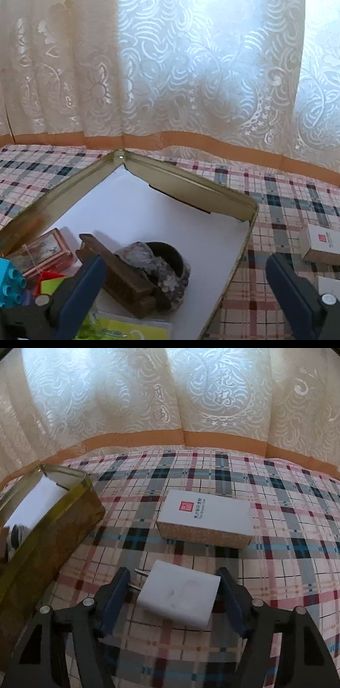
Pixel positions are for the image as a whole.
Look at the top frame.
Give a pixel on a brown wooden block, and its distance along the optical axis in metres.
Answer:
(120, 271), 0.143 metres

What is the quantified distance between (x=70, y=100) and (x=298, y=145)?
1.359ft

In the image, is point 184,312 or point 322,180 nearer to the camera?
point 184,312

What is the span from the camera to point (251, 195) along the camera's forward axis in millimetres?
288

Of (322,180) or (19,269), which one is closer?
(19,269)

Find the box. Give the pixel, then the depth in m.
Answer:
(325, 243), 0.181 m

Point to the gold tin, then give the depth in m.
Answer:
(191,183), 0.245 m

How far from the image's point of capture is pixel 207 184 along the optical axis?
0.23 m

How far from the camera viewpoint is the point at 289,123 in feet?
0.96

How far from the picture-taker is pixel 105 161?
26.6 cm

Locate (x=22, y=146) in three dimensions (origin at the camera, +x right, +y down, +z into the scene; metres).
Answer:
(-0.350, -0.067, 0.404)

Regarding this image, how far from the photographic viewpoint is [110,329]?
10.8 centimetres

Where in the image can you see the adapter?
(334, 289)

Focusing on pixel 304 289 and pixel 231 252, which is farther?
pixel 231 252

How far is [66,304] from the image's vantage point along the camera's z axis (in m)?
0.06

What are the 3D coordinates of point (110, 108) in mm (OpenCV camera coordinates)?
(-100, -105, 334)

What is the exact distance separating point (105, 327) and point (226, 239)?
0.15 metres

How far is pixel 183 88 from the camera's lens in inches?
12.71

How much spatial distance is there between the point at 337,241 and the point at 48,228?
34.4cm

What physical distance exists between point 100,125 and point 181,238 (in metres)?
0.25

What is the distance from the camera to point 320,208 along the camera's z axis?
268 mm
